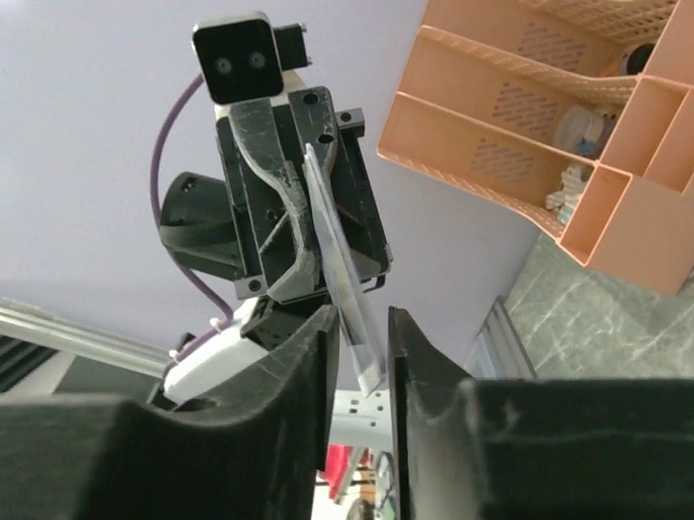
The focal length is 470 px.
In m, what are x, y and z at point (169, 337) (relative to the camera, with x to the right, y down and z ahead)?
(-0.309, 0.136, 0.849)

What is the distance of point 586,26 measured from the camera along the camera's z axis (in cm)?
57.8

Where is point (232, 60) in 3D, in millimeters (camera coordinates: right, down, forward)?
(-61, -107, 255)

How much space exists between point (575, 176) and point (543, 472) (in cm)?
64.2

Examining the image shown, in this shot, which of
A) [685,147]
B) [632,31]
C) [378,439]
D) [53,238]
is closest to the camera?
[685,147]

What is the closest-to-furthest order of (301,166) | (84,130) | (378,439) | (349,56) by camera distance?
1. (301,166)
2. (378,439)
3. (349,56)
4. (84,130)

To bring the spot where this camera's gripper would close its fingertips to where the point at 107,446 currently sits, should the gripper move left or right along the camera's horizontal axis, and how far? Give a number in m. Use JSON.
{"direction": "left", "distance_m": 0.024}

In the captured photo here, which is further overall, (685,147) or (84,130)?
(84,130)

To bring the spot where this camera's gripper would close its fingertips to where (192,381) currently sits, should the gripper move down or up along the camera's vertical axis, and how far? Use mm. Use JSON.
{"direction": "down", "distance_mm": 100}

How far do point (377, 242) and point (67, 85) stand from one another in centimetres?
67.5

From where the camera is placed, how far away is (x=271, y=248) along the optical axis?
22.1 centimetres

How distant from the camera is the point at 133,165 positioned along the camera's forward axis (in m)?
0.74

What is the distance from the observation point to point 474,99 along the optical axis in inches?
25.08

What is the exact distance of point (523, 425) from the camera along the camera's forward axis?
31 mm

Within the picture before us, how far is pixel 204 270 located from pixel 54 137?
1.759 ft

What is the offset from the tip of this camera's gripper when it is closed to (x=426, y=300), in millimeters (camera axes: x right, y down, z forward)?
(129, 50, 635)

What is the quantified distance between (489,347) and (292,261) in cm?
59.3

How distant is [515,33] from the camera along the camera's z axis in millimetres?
602

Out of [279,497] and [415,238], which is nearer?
[279,497]

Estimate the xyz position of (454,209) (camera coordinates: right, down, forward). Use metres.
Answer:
(0.167, -0.078, 0.716)

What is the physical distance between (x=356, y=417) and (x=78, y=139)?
0.58 meters

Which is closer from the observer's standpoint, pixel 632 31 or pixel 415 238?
pixel 632 31

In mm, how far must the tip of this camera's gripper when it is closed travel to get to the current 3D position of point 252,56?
176

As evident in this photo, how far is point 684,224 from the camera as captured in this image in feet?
1.19

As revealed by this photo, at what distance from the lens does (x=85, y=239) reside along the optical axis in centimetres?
79.0

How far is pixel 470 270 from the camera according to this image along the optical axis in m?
0.76

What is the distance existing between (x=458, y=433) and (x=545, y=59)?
684 millimetres
